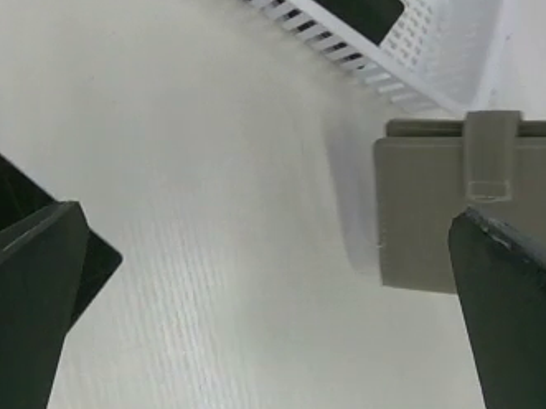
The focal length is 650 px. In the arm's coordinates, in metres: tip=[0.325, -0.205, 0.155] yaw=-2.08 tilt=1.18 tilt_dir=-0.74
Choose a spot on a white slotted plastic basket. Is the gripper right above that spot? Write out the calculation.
White slotted plastic basket: pixel (436, 58)
Where the gripper would land: (105, 260)
Gap right in the image ≈ 0.183 m
Gap up in the image ≈ 0.119 m
Image right, in the arm's axes = (cos(yaw), sin(yaw)) = (cos(-2.08), sin(-2.08)) = (-0.487, -0.873)
Image up, in the arm's axes = (-sin(yaw), cos(yaw)) = (0.873, -0.487)
Move = gap right * image right + gap up * image up = 0.183 * (-0.487, -0.873) + 0.119 * (0.873, -0.487) = (0.015, -0.218) m
New position = tip + move = (0.325, -0.205) + (0.015, -0.218) = (0.340, -0.423) m
Length of the move = sqrt(0.015^2 + (-0.218)^2) = 0.219 m
Lined up (within 0.02 m)? 0.219 >= 0.02, so no
